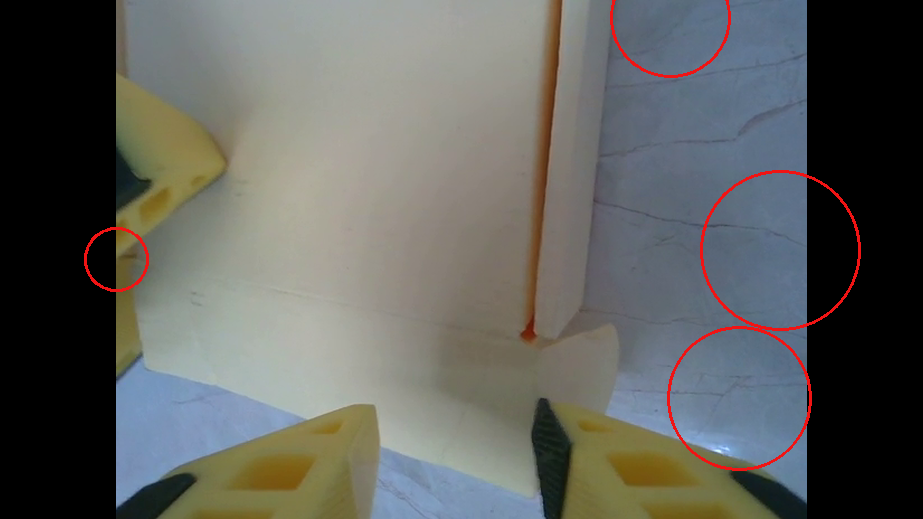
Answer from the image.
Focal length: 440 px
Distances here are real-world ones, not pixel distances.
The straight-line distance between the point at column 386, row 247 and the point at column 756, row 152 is 9 centimeters.
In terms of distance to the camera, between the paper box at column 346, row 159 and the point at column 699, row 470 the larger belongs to the paper box at column 346, row 159.
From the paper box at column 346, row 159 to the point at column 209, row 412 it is 17 centimeters.
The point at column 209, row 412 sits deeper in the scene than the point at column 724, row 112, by 10 centimeters.
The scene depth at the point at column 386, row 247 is 10 centimeters.
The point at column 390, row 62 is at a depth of 10 centimeters.
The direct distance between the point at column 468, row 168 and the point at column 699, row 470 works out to 7 centimeters.
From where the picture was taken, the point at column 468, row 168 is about 9 centimeters away.
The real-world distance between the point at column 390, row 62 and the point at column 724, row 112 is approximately 8 centimeters.
